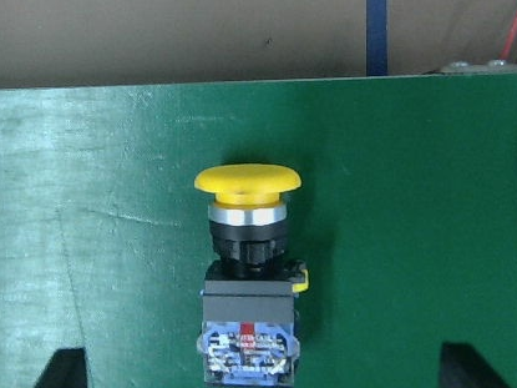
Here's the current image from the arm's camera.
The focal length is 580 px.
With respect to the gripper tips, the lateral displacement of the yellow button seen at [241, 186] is 0.003 meters left.
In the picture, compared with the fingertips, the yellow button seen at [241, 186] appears higher.
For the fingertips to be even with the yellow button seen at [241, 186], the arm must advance 0.055 meters.
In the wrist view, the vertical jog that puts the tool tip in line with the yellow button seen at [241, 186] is 0.039 meters up.
